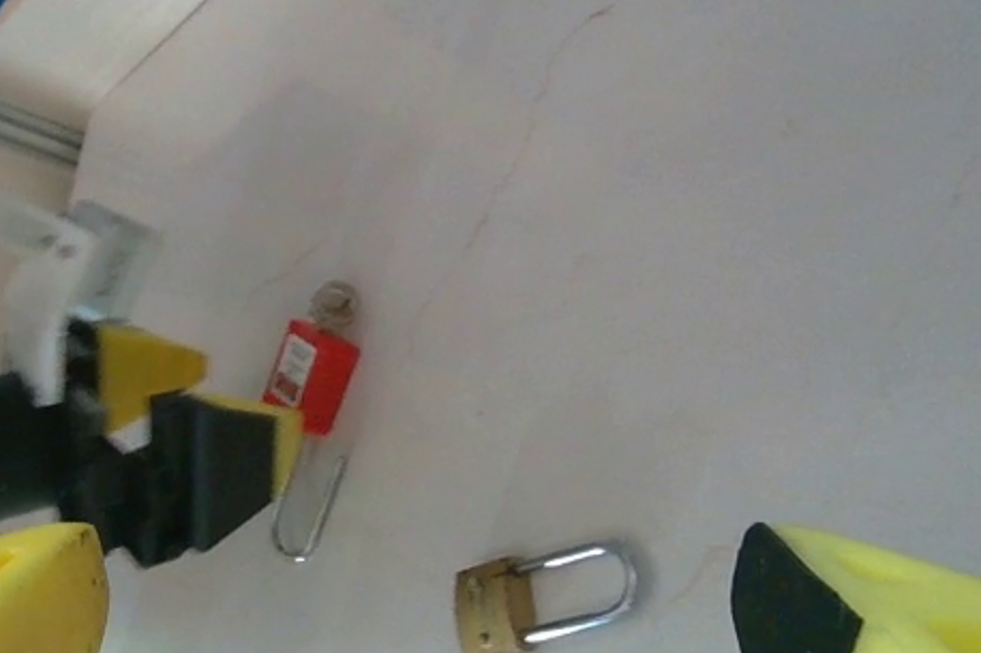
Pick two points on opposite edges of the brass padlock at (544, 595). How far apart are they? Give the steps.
Physical size ≈ 2.5 cm
Edge pixels: (535, 558), (555, 637)
Size in the image = √((555 - 535)² + (637 - 558)²) = 81 px
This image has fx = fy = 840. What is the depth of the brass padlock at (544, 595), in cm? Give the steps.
Depth = focal length × physical size / size in the image = 840 × 2.5 / 81 = 25.9 cm
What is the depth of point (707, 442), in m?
0.25
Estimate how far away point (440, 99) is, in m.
0.41
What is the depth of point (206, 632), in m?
0.43
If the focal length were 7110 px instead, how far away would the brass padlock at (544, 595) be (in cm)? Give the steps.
Depth = focal length × physical size / size in the image = 7110 × 2.5 / 81 = 219.4 cm
